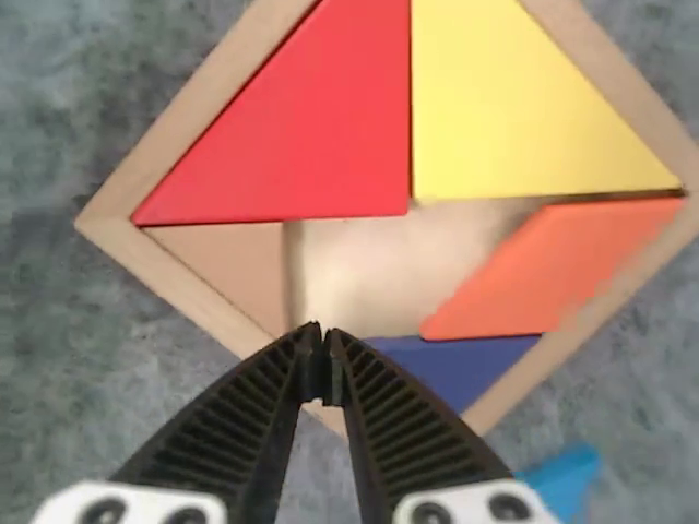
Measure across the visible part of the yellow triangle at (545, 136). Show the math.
True span ~ 4.1 cm
Edge pixels: (544, 31), (546, 195)
Span in pixels = sqrt((546 - 544)**2 + (195 - 31)**2) = 164 px
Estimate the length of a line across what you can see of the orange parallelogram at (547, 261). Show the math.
True span ~ 2.8 cm
Edge pixels: (518, 229), (583, 302)
Span in pixels = sqrt((583 - 518)**2 + (302 - 229)**2) = 98 px
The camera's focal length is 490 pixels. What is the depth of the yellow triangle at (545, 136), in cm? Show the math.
Distance = focal length * true span / span in pixels = 490 * 4.1 / 164 = 12.2 cm
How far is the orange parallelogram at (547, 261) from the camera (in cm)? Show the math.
Distance = focal length * true span / span in pixels = 490 * 2.8 / 98 = 14.0 cm
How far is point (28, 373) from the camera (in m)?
0.145
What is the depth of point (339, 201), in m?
0.129
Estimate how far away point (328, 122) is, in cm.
12.5
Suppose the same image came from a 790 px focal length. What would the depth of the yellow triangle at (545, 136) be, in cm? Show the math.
Distance = focal length * true span / span in pixels = 790 * 4.1 / 164 = 19.7 cm
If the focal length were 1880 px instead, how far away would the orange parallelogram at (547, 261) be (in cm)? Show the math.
Distance = focal length * true span / span in pixels = 1880 * 2.8 / 98 = 53.7 cm
